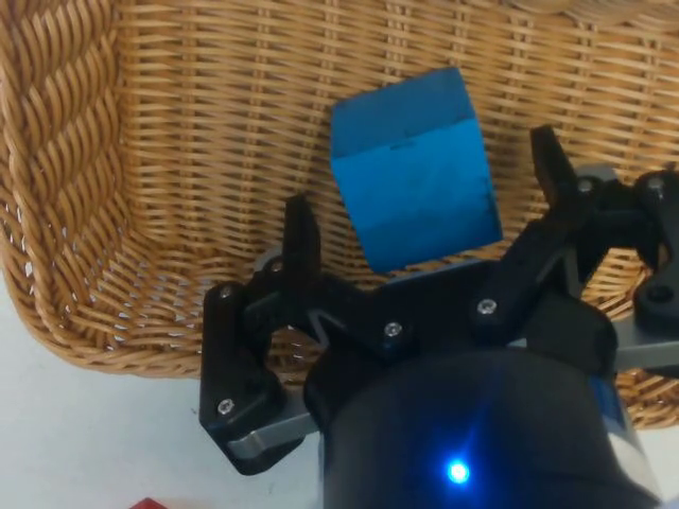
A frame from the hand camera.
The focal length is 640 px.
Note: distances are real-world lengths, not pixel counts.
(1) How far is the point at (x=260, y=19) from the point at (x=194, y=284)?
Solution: Roughly 11.9 centimeters
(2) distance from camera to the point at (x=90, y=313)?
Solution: Roughly 26.8 centimeters
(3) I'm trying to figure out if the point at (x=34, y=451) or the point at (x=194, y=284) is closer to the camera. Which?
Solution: The point at (x=194, y=284)
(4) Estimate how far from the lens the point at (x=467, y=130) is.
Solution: Roughly 19.9 centimeters
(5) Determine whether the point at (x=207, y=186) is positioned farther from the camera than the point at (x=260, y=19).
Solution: Yes
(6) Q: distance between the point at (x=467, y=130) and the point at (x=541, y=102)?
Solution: Roughly 7.8 centimeters
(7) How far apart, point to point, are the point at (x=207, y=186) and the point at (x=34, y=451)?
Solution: Roughly 23.5 centimeters
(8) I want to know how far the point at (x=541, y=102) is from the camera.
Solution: Roughly 26.1 centimeters
